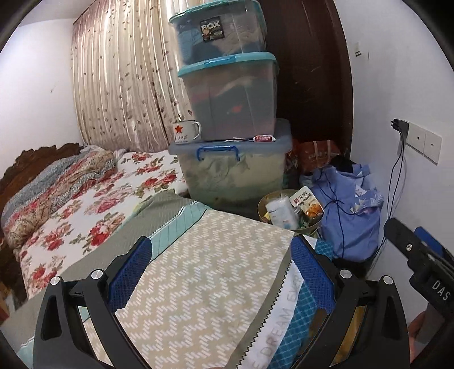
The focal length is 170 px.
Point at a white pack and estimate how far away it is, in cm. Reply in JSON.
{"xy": [280, 211], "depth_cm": 43.8}
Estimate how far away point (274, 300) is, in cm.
26.0
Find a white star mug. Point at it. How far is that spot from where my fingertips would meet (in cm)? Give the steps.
Where the fingertips would meet: at (222, 235), depth ≈ 13.1 cm
White star mug: at (186, 131), depth ≈ 61.7 cm
Ahead = object depth − fingertip depth = 61.7 − 13.1 = 48.6 cm
Right of the fingertips ≈ -13.5 cm
Down from the fingertips ≈ -25.3 cm
Total distance = √(ahead² + right² + down²) = √(48.6² + (-13.5)² + (-25.3)²) = 56.4 cm
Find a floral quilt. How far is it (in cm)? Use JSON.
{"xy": [84, 193], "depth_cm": 106.9}
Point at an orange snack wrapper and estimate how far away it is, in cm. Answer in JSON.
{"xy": [307, 203], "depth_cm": 51.1}
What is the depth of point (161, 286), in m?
0.314
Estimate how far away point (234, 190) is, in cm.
66.2
